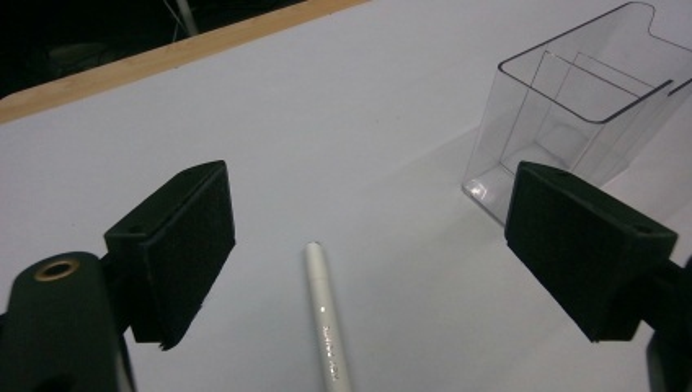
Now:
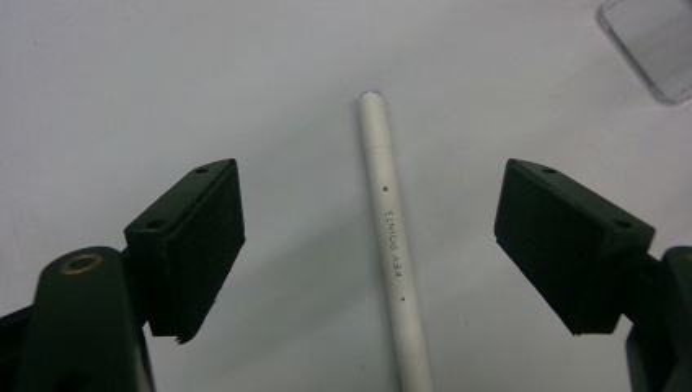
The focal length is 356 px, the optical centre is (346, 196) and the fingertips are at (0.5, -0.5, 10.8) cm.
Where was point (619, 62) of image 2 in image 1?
[482, 215]
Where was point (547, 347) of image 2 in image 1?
out of view
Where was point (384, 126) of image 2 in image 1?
[322, 264]
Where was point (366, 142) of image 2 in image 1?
[310, 276]
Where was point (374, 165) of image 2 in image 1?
[315, 292]
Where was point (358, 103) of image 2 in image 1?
[304, 250]
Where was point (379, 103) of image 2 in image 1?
[319, 250]
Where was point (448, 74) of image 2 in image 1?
[368, 229]
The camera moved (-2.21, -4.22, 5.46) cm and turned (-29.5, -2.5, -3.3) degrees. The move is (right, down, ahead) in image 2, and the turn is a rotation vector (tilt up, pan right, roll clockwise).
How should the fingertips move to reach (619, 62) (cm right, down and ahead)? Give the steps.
Match in image 1: (482, 215)
Lens distortion: small
Corrected for the turn = (482, 215) rotated by (29.5, 2.5, 3.3) degrees = (521, 27)
Shift in x = 521 - 619 = -98 px
Pixels from centre = 521 - 346 = 175 px
Depth = (focal length · move right - pixels from centre · move ahead) / shift = (356 · (-2.21) - 175 · 5.46) / (-98) = (-786.76 - 955.5) / (-98) = -1742.26 / (-98) = 17.8 cm
Right of the camera ≈ 13.8 cm
Down from the camera ≈ -6.8 cm
Offset = (right, down, depth) - fingertips = (13.8, -6.8, 17.8) - (0.5, -0.5, 10.8) = (13.3, -6.3, 7.0) cm
If I closed now, would that point be between the fingertips? no
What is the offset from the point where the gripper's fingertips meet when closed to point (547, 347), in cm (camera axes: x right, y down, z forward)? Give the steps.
Match in image 1: out of view, so can't triangulate
Depth ≈ 15.6 cm
Right of the camera = (x - centre x) · depth / focal length = (547 - 346) · 15.6 / 356 = 8.8 cm
Down from the camera = (y - centre y) · depth / focal length = (347 - 196) · 15.6 / 356 = 6.6 cm
Offset = (right, down, depth) - fingertips = (8.8, 6.6, 15.6) - (0.5, -0.5, 10.8) = (8.3, 7.1, 4.8) cm
If I closed now, would that point be between the fingertips? no
